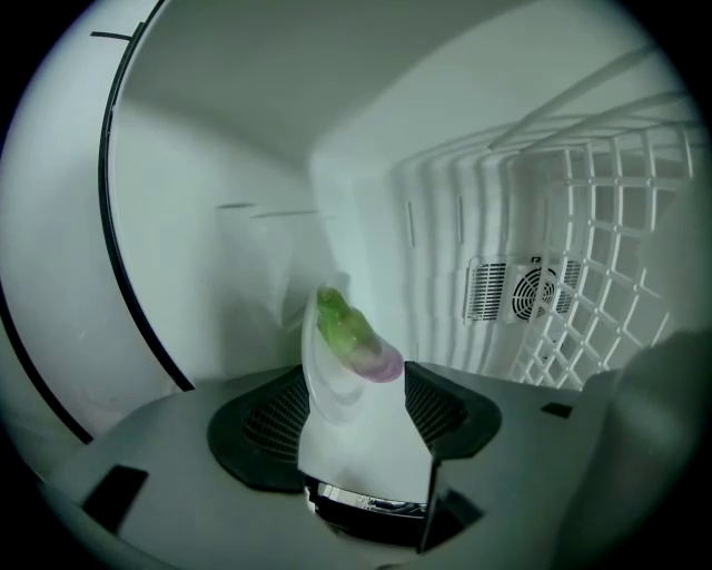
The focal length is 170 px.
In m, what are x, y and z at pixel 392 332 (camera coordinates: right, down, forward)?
(0.053, 0.077, 0.254)

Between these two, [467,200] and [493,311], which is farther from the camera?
[493,311]

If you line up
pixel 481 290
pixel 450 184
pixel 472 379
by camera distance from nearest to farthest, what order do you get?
pixel 450 184 < pixel 481 290 < pixel 472 379

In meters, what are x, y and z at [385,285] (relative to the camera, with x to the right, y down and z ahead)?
(0.037, 0.003, 0.225)

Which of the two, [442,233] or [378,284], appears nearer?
[442,233]

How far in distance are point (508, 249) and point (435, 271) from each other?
97mm

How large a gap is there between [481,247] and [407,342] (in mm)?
173

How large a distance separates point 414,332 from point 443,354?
6.9 centimetres

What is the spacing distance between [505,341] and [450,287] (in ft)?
0.46

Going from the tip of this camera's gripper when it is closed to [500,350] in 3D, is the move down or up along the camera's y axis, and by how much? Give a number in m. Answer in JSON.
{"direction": "down", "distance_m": 0.055}

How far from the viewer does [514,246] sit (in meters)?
0.16

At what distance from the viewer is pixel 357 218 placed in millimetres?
198

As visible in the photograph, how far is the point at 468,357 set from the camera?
238mm

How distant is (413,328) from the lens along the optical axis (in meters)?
0.24

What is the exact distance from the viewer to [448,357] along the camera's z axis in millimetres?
248

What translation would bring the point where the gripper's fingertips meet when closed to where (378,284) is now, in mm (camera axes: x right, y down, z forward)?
(20, -52, 117)

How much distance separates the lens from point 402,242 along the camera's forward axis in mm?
197

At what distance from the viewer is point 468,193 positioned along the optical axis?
15.5 cm

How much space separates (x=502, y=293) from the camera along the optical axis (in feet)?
0.60

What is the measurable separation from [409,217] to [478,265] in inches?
4.11

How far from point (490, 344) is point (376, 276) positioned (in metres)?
0.21

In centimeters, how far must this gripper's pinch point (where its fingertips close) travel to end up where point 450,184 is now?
19.3

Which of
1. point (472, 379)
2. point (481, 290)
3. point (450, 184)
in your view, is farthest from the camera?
point (472, 379)

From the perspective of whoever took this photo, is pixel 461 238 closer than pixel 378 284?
Yes

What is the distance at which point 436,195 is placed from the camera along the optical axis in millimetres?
166

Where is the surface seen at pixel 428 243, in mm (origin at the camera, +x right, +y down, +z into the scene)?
(84, -48, 190)
